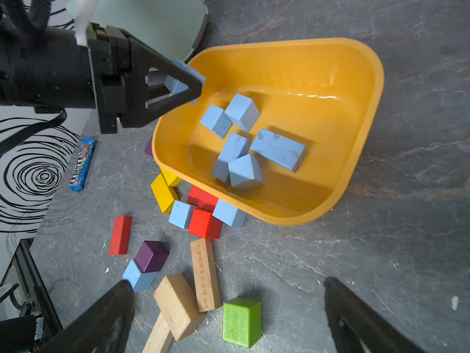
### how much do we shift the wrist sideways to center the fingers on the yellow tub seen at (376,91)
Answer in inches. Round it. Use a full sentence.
The left-right offset of the yellow tub seen at (376,91) with respect to the end effector is 4 in right.

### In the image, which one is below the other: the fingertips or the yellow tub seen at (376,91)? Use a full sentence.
In the image, the fingertips are below the yellow tub seen at (376,91).

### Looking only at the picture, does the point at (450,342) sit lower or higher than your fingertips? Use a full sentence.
In the picture, the point at (450,342) appears lower than the fingertips.

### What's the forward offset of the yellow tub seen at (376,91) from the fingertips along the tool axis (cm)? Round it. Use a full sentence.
The fingertips would come level with the yellow tub seen at (376,91) after a forward move of 10 cm.

